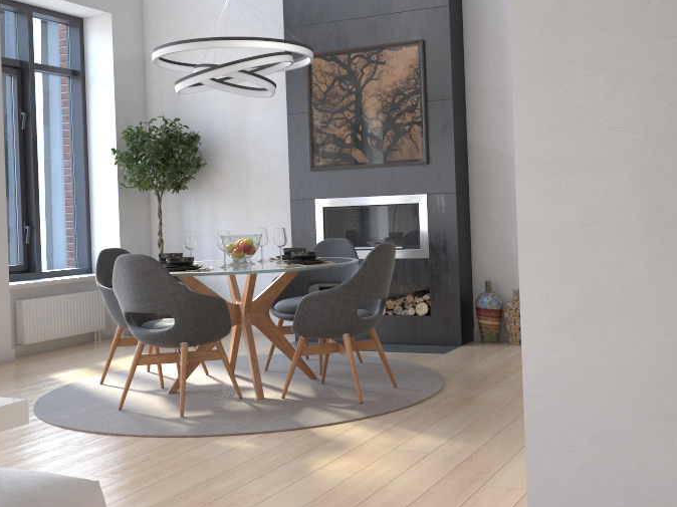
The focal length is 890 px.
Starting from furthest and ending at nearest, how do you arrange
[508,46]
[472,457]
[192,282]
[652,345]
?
[508,46], [192,282], [472,457], [652,345]

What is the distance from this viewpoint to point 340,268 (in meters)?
6.41

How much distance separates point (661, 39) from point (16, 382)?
17.6 ft

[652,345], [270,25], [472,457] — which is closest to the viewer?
[652,345]

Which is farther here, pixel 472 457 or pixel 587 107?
pixel 472 457

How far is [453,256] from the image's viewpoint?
22.9ft

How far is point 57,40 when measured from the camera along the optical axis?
8265 mm

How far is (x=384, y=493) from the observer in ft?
11.2

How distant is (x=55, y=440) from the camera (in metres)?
4.51

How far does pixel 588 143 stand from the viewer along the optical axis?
2066 millimetres

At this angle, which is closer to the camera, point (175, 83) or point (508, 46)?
point (175, 83)

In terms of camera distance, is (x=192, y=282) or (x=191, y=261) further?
(x=192, y=282)

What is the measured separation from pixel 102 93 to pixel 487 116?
362cm

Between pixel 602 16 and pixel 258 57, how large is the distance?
11.4 ft

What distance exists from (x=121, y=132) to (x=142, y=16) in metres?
1.20

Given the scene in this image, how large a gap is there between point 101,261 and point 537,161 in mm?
4402

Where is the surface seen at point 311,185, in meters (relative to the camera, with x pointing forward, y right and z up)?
(7.51, -0.22, 0.58)

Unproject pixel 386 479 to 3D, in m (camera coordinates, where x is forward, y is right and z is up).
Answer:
(3.59, 0.19, -0.90)

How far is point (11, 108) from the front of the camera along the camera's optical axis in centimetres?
779

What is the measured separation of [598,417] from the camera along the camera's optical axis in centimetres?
210

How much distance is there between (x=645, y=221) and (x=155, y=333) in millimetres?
3431

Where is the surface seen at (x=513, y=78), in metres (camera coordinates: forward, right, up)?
(2.14, 0.43, 0.43)

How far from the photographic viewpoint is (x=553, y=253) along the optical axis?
2120 mm
